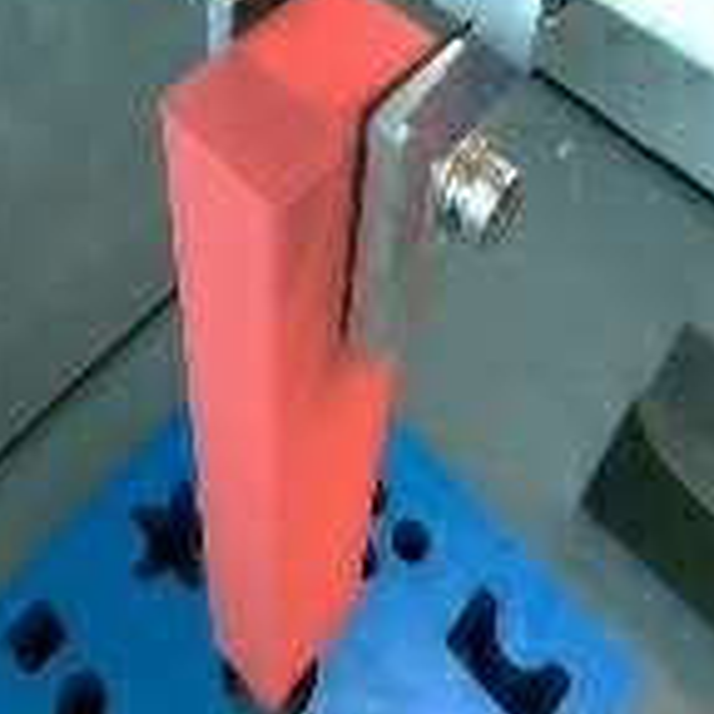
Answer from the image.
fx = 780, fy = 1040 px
Please estimate how far pixel [582, 473] lies from pixel [691, 656]. Report lengths in inches. Roughly is fine. Number only.
4
How long would a straight line from pixel [91, 171] to pixel [503, 592] be in inches? Roughly is fine. Number only.
11
Need depth of pixel [691, 656] from the camera. Report lengths in inches. Roughly is fine. Number only.
17
For my depth test, please say which of pixel [185, 428] and pixel [582, 473] is the farther object.
pixel [582, 473]
Is the camera closer to pixel [359, 637] than to pixel [91, 171]? Write 1 for yes and 0 for no.
1
How far into the scene is pixel [61, 533], counting from the camera in inches? Roughly is fine. Number only.
14
depth of pixel [503, 592]
Report lengths in inches. Roughly is fine. Number only.
15
